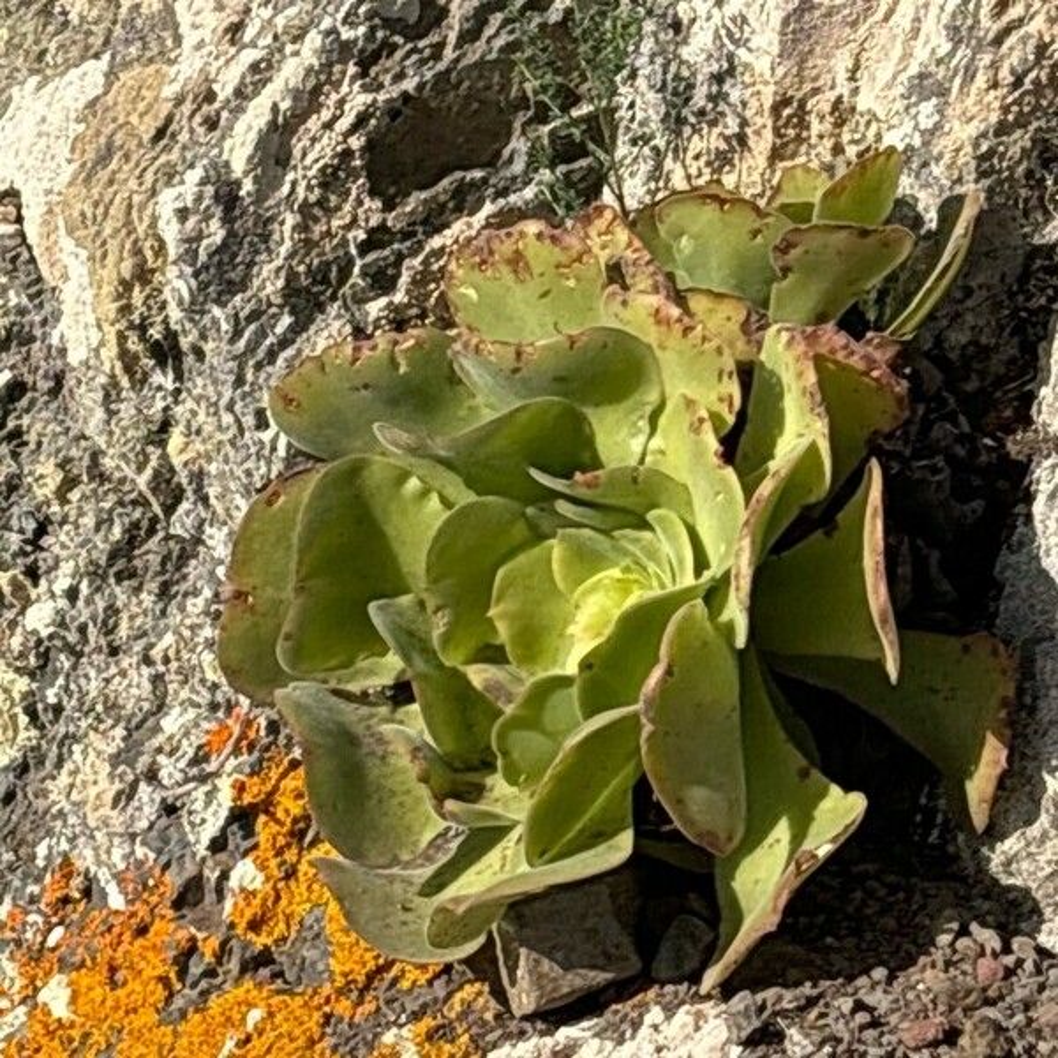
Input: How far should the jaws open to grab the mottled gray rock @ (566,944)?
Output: 4.3 centimetres
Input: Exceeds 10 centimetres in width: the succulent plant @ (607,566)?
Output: yes
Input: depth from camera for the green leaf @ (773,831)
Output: 76.1 centimetres
